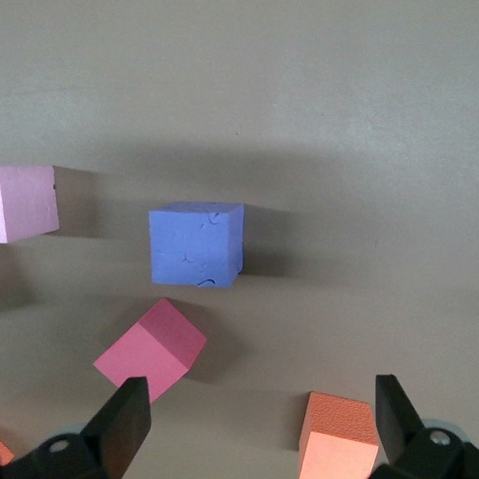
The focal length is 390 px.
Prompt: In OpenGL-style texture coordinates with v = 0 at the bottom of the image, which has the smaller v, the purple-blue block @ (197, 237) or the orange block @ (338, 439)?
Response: the orange block

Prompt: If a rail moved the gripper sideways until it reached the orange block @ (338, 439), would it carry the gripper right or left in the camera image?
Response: right

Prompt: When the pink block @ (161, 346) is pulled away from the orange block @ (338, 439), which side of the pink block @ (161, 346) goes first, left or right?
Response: left

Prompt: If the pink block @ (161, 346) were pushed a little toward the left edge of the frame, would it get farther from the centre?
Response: yes

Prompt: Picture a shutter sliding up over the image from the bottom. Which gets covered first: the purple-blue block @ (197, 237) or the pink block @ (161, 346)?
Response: the pink block

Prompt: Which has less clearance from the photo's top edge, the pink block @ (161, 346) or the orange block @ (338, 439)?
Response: the pink block

